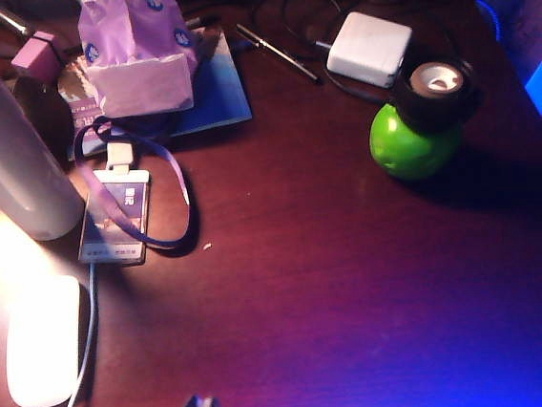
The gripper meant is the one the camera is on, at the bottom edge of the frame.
Depth to the computer mouse at column 42, row 341, please.
=> It's roughly 368 millimetres from the lens.
how far is the computer mouse at column 42, row 341 off the gripper centerline, left or right?
=> Estimate: 164 millimetres to the left.
